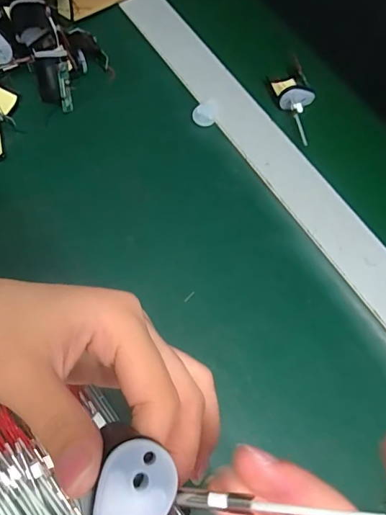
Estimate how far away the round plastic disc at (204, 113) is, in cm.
41.1
